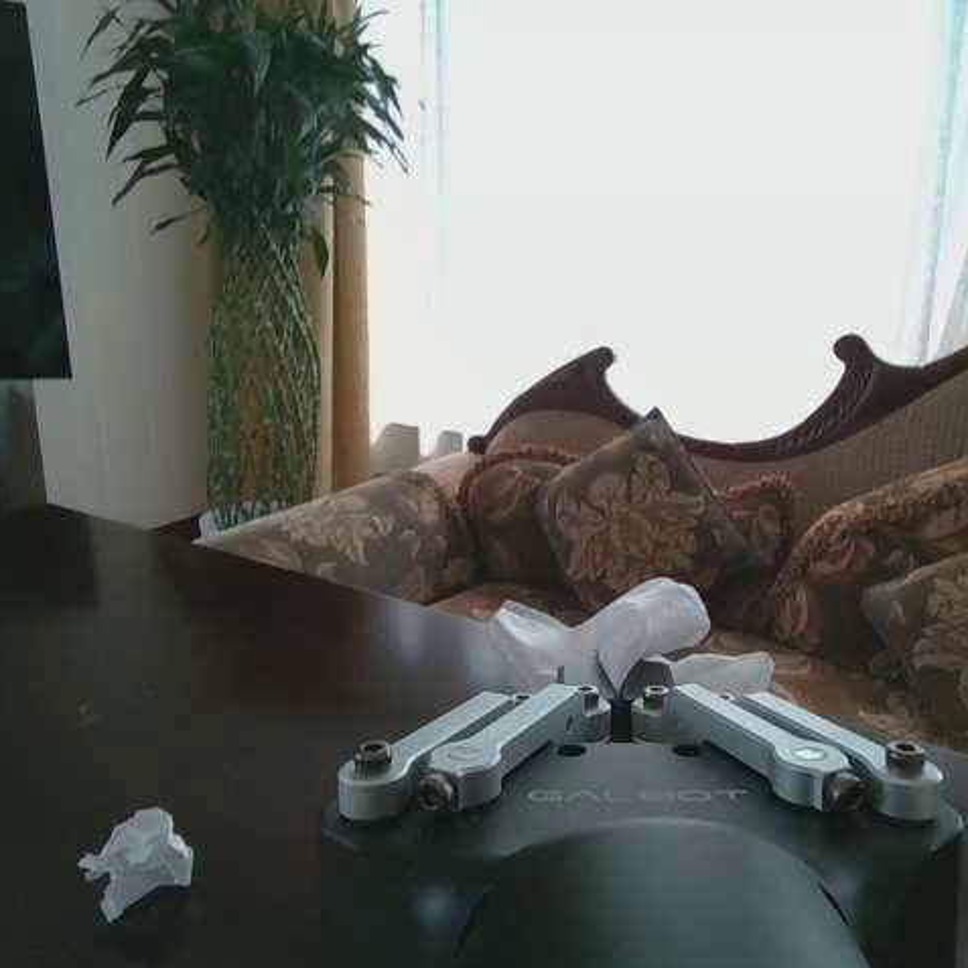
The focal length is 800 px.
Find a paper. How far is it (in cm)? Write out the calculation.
Position in the image: (145, 857)
Opposite edges: (118, 825), (151, 888)
Apparent span = √((151 − 118)² + (888 − 825)²) = 71 px
Real span ≈ 3.1 cm
Depth = focal length × real span ÷ apparent span = 800 × 3.1 ÷ 71 = 34.9 cm
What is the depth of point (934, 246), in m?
2.029
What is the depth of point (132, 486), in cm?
273.0
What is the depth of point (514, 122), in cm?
241.8
